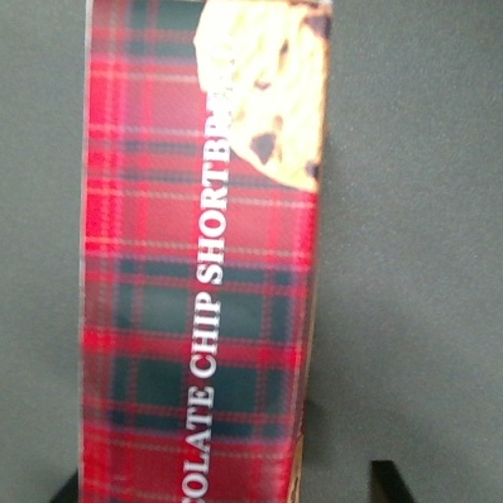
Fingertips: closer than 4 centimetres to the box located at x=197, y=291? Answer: no
